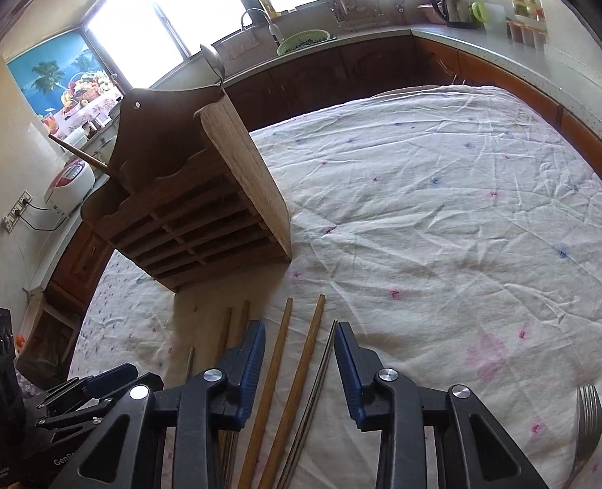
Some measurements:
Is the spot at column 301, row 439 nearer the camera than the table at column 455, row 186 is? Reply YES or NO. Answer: YES
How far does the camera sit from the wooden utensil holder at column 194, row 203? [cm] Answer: 15.9 centimeters
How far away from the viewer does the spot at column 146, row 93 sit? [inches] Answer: 5.8 inches
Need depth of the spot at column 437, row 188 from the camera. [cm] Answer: 19.9 centimeters
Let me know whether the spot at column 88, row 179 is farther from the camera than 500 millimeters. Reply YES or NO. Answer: YES
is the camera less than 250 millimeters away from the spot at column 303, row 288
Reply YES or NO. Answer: YES
